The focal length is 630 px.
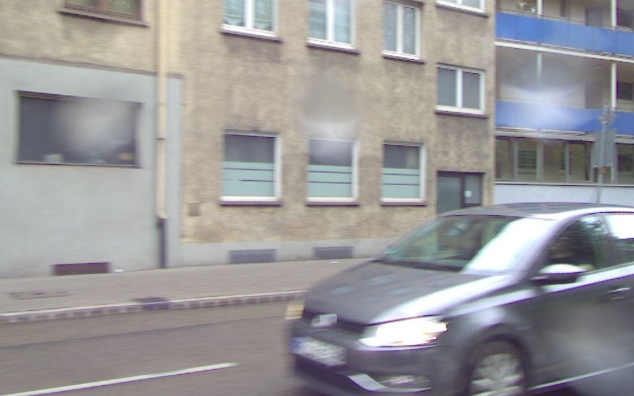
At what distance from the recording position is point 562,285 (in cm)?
478

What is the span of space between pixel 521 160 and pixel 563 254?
61.0 ft

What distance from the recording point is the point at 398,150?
660 inches

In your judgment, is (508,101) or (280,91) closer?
(280,91)

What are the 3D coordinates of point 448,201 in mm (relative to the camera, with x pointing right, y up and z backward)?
(3449, -90, -17610)

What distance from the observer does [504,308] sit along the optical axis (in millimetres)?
4509

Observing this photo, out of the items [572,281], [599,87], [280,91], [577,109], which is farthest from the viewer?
[599,87]

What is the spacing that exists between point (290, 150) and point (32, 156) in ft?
18.6

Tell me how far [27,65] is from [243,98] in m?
4.55

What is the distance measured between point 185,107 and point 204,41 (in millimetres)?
1429

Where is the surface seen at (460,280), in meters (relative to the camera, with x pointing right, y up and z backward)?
(0.94, -0.53, -4.46)

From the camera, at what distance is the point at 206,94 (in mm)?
12850

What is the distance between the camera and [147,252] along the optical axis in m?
12.1

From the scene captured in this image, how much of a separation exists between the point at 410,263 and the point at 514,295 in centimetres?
84

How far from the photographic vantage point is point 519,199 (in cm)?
2092

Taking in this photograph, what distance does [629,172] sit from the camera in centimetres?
2563

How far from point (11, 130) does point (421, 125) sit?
1013cm

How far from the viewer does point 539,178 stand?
70.4 ft

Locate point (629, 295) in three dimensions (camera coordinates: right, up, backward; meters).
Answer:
(2.35, -0.71, -5.25)

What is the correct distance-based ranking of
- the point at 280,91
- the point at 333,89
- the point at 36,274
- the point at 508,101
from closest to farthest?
1. the point at 36,274
2. the point at 280,91
3. the point at 333,89
4. the point at 508,101

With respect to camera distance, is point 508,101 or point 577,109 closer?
point 508,101

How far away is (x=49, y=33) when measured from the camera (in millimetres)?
10660

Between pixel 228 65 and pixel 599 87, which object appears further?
pixel 599 87
